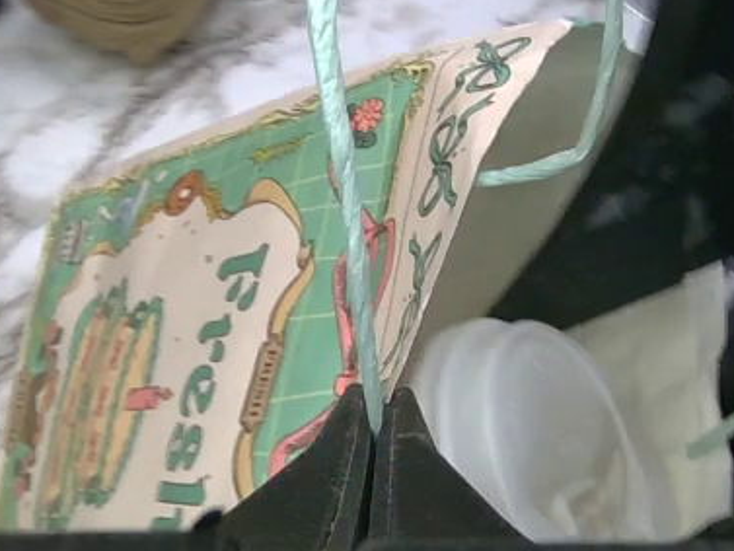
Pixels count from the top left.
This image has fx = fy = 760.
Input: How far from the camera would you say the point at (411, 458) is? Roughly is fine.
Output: The camera is 10 centimetres from the point at (411, 458).
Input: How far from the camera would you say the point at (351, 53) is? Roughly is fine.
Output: The camera is 53 centimetres from the point at (351, 53).
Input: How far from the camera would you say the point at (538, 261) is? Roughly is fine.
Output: The camera is 20 centimetres from the point at (538, 261).
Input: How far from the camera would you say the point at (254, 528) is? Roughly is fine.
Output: The camera is 8 centimetres from the point at (254, 528).
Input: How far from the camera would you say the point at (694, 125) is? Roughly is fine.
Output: The camera is 18 centimetres from the point at (694, 125).
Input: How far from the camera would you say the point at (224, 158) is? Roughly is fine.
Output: The camera is 26 centimetres from the point at (224, 158).
